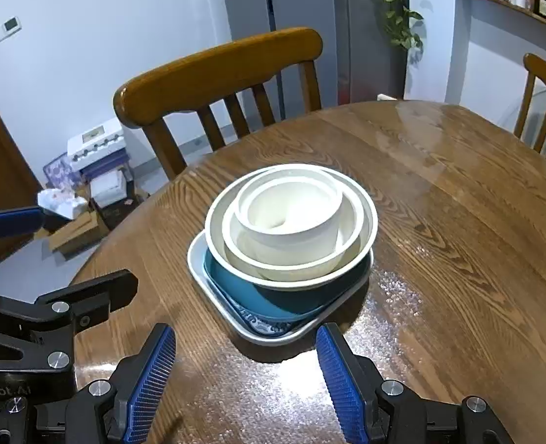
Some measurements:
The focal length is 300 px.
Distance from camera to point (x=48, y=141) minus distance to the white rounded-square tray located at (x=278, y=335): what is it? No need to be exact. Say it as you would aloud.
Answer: One thousand one hundred fourteen millimetres.
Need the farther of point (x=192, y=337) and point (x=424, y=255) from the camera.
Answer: Point (x=424, y=255).
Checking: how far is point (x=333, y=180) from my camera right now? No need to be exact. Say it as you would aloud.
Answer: Two hundred forty-three millimetres.
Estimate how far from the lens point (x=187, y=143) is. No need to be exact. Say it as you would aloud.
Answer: One thousand nine hundred fifteen millimetres.
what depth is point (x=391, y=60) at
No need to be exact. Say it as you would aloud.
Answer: One thousand two hundred eighteen millimetres.
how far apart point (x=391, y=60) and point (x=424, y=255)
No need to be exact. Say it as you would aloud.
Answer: One thousand two hundred ninety-two millimetres.
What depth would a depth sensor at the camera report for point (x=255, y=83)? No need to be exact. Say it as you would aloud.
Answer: Five hundred fifty-seven millimetres.
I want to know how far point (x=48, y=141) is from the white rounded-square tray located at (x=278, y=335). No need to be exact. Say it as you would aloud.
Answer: One thousand seven hundred eighty-three millimetres.
